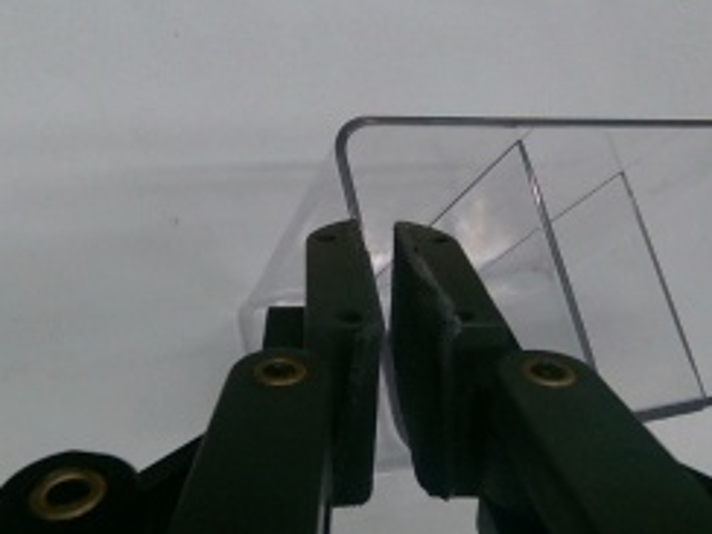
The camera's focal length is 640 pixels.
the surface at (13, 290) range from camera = 0.18 metres.
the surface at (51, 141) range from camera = 0.20 metres.
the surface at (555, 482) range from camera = 0.06 metres.
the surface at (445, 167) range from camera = 0.14 metres.
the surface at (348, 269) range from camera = 0.10 metres.
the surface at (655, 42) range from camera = 0.32 metres.
